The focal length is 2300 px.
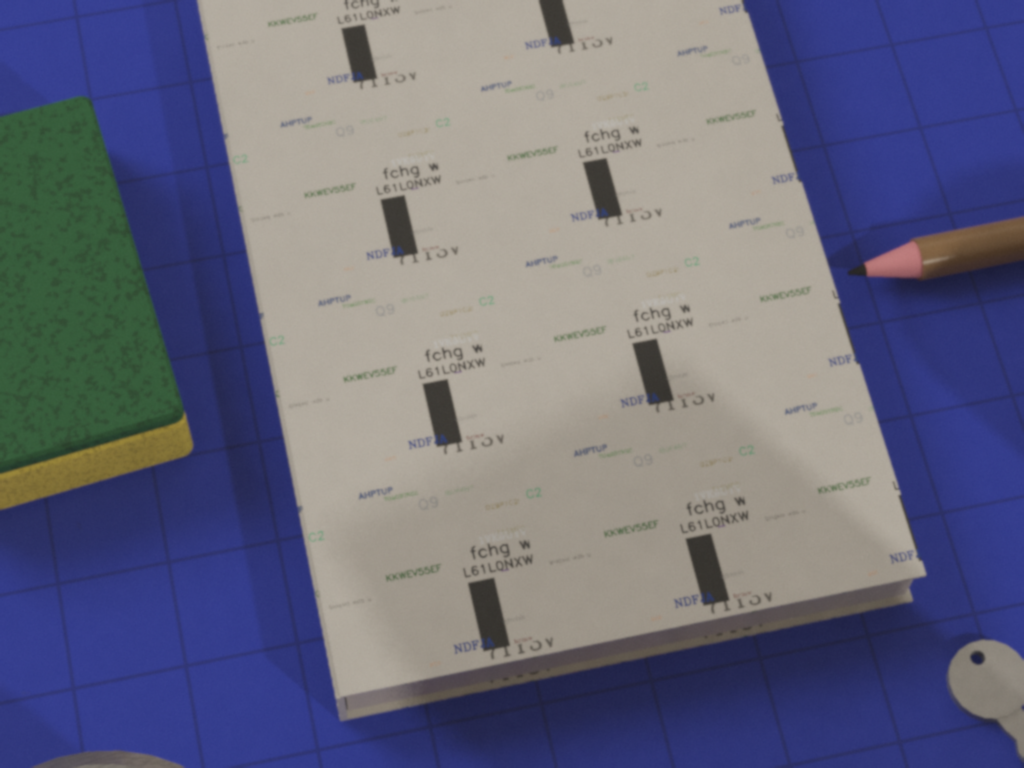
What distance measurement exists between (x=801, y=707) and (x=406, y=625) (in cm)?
10.5

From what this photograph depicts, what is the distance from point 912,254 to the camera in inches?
25.18

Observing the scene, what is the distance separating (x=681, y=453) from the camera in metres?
0.602

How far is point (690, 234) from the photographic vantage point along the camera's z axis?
630 millimetres

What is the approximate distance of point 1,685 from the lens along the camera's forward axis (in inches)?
23.34

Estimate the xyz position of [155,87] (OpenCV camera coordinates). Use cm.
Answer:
(-10.4, -8.6, 67.0)

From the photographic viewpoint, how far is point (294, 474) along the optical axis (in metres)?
0.599

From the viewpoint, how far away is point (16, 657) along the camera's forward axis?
1.956 feet

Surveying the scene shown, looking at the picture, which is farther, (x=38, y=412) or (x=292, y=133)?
(x=292, y=133)

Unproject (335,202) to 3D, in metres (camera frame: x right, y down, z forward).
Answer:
(-0.048, -0.050, 0.632)

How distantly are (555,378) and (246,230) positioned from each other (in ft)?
0.312

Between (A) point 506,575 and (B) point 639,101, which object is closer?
(A) point 506,575

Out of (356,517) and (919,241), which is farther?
(919,241)

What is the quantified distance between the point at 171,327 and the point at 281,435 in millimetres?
45

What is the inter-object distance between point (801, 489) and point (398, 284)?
0.121 meters

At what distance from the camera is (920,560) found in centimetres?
59.1

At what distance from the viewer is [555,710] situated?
593mm
